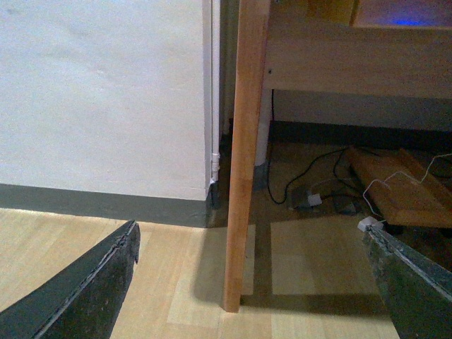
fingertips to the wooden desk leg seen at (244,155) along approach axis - 0.335 m
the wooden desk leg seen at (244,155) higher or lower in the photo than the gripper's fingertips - higher
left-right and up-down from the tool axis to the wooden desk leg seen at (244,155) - right 0.022 m and down 0.134 m
